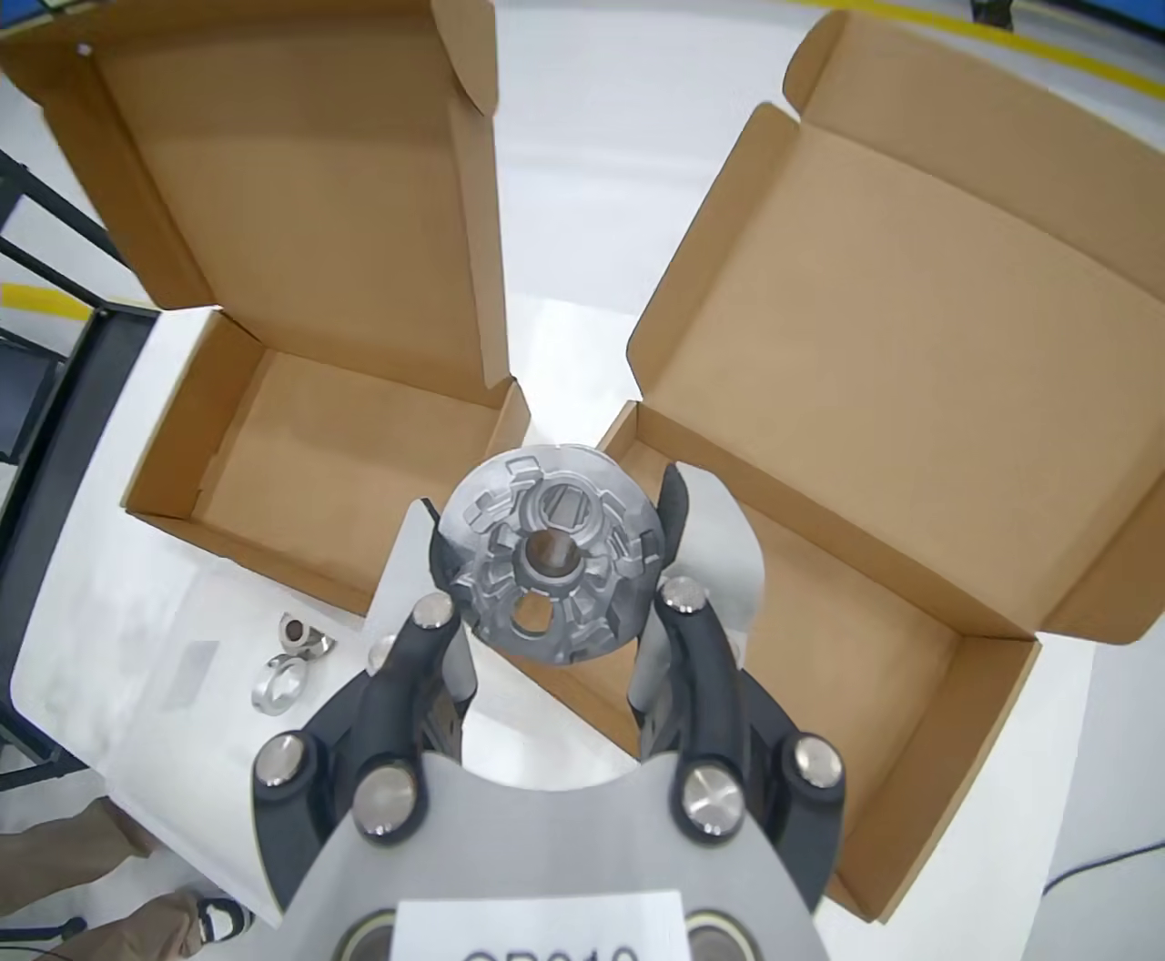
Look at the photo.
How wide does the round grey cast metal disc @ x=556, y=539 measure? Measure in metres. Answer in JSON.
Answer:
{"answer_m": 0.055}
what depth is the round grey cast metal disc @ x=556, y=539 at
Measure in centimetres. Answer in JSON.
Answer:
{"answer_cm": 11.7}
